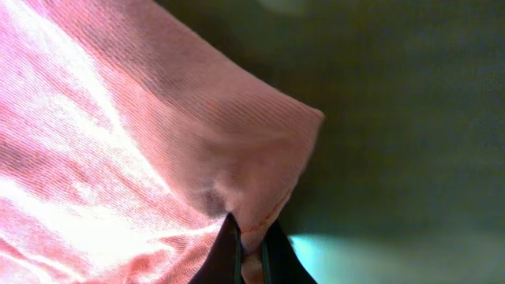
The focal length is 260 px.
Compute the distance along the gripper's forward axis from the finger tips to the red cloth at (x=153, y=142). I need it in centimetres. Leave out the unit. 1
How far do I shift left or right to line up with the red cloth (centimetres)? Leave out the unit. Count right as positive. -3
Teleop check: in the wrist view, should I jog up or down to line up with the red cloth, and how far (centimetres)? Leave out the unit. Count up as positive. 3
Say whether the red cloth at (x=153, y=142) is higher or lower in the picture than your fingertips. higher
